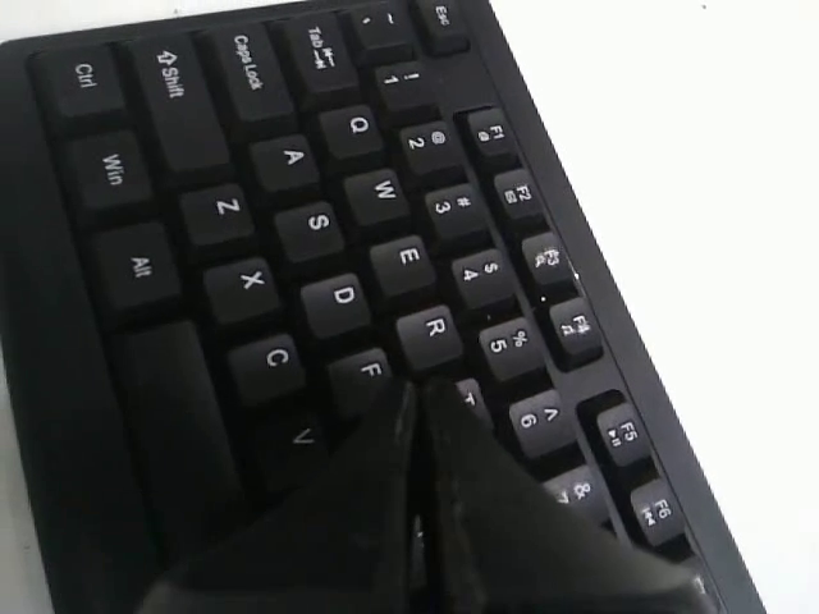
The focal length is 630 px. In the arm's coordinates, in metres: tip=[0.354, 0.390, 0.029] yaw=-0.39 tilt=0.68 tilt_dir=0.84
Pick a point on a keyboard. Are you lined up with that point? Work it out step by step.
Keyboard: at (274, 210)
Spot straight below the gripper: (386, 457)
Gap right in the picture ≈ -0.028 m
Gap up in the picture ≈ 0.057 m
Picture right, in the arm's axes = (cos(yaw), sin(yaw)) = (cos(-0.39), sin(-0.39)) = (0.925, -0.380)
Picture up, in the arm's axes = (-sin(yaw), cos(yaw)) = (0.380, 0.925)
Move = gap right × picture right + gap up × picture up = -0.028 × (0.925, -0.380) + 0.057 × (0.380, 0.925) = (-0.004, 0.063) m
Goal = tip + move = (0.354, 0.390) + (-0.004, 0.063) = (0.350, 0.453) m
Distance to move = √((-0.004)² + 0.063²) = 0.063 m
Lined up (within 0.02 m)? 0.063 ≥ 0.02, so no
